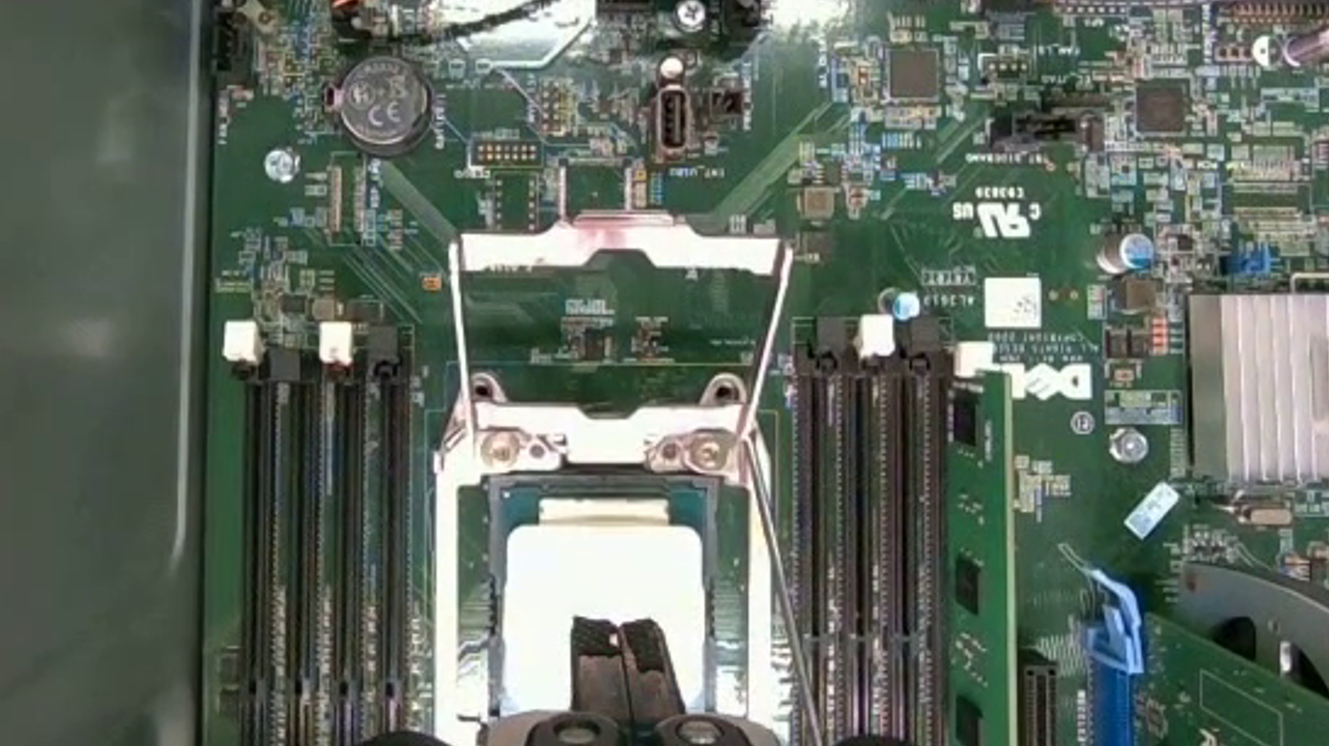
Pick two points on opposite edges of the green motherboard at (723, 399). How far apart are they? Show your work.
Physical size ≈ 22.9 cm
Edge pixels: (209, 392), (1238, 407)
Apparent size = √((1238 - 209)² + (407 - 392)²) = 1029 px
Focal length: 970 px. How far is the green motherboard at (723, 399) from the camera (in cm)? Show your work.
Depth = focal length · physical size / apparent size = 970 · 22.9 / 1029 = 21.6 cm
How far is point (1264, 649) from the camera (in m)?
0.17
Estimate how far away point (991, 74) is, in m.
0.22
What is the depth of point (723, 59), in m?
0.22
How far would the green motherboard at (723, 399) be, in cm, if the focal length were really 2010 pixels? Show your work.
Depth = focal length · physical size / apparent size = 2010 · 22.9 / 1029 = 44.7 cm
